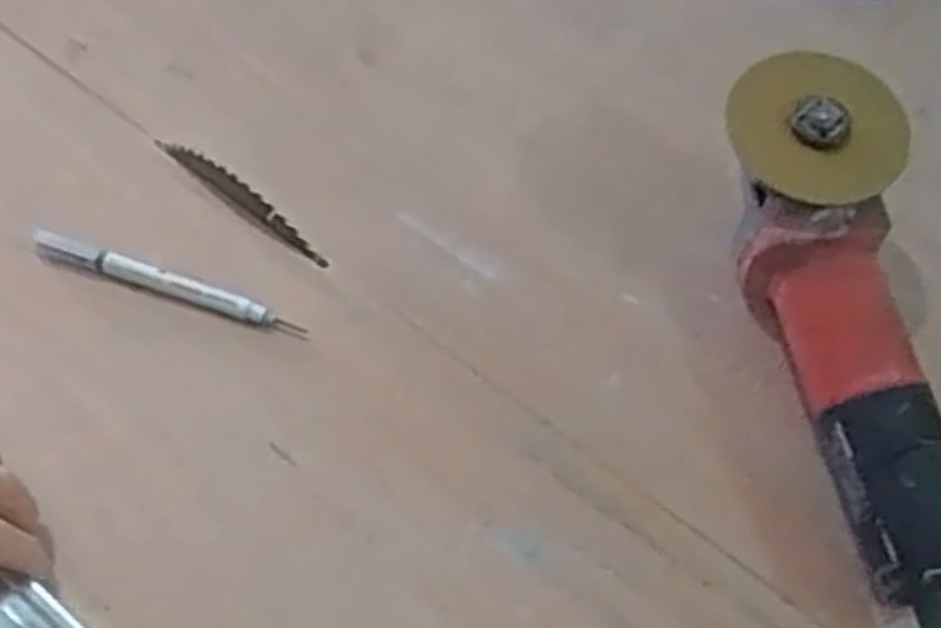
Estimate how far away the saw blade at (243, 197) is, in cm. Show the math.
Opposite edges: (164, 142), (327, 267)
True size parallel to the image plane ≈ 12.2 cm
Size in the image = √((327 - 164)² + (267 - 142)²) = 205 px
Focal length ≈ 1050 px
Depth = focal length × true size / size in the image = 1050 × 12.2 / 205 = 62.5 cm
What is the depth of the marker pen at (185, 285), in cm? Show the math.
Opposite edges: (32, 240), (305, 332)
True size parallel to the image plane ≈ 16.4 cm
Size in the image = √((305 - 32)² + (332 - 240)²) = 288 px
Depth = focal length × true size / size in the image = 1050 × 16.4 / 288 = 59.8 cm
